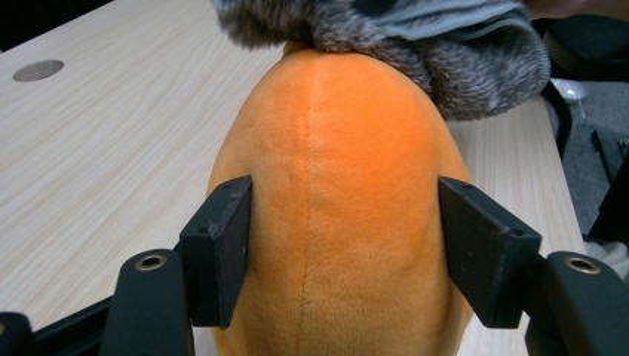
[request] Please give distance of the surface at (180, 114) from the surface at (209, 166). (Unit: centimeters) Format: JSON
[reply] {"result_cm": 8.0}
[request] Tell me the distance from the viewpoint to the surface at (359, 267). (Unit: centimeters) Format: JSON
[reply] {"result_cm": 7.7}
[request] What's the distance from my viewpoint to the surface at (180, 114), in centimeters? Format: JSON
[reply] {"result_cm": 29.1}
